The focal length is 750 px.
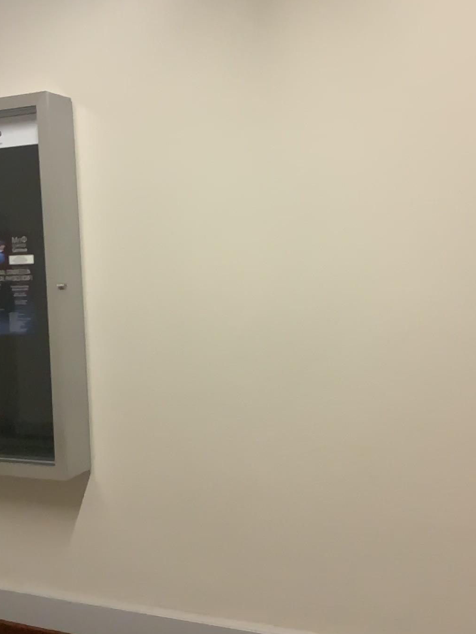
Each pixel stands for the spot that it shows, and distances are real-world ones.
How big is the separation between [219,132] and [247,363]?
846 mm

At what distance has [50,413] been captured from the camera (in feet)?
9.83

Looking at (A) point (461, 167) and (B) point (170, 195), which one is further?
(B) point (170, 195)

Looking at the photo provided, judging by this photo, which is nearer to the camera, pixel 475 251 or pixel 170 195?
pixel 475 251

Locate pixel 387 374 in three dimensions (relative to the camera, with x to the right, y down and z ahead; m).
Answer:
(0.50, 0.19, 2.53)

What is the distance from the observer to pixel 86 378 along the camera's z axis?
9.87 ft

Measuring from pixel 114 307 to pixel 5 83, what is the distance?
41.5 inches

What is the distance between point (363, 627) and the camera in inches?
105

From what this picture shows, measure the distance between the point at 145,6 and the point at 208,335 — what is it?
126 centimetres

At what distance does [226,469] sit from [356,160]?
1.21m

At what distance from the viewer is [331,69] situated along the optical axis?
2.50 metres

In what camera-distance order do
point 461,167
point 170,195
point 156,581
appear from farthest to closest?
point 156,581 > point 170,195 > point 461,167

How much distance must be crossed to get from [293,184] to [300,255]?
247mm

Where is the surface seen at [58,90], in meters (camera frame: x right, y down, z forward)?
(-0.72, -0.90, 2.93)

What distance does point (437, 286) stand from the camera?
2433 mm

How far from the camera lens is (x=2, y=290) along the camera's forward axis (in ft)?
10.0

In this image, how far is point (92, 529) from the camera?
10.1 feet

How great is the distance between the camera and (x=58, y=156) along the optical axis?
9.18 ft

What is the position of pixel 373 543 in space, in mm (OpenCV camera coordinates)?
(462, 766, 2611)

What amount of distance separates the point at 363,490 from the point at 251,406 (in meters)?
0.48

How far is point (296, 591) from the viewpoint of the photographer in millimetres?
2742

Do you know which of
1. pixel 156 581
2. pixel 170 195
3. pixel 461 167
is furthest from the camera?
pixel 156 581

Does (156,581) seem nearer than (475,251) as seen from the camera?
No
